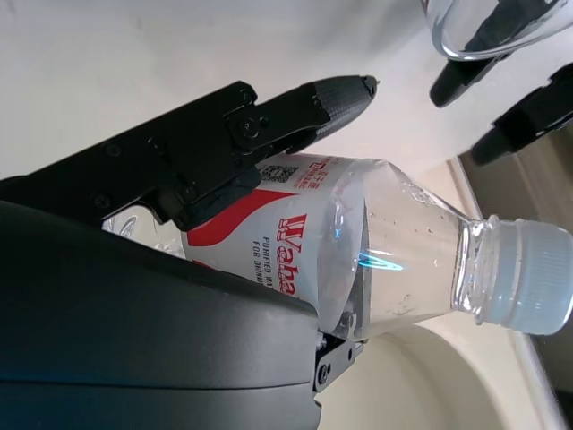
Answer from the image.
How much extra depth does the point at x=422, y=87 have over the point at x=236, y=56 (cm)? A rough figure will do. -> 11 cm
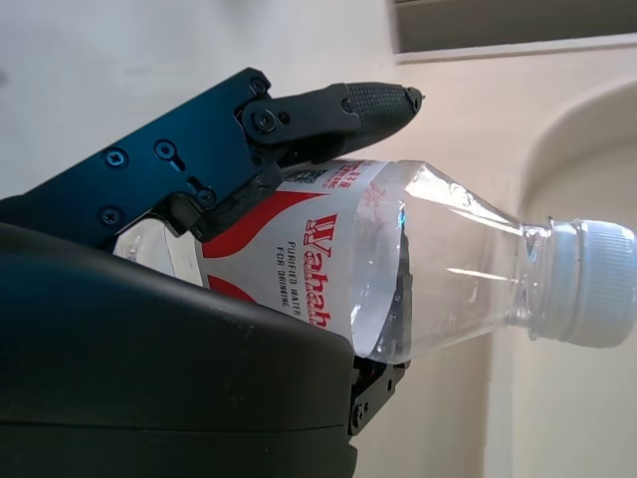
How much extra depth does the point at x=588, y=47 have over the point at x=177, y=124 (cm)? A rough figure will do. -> 70 cm
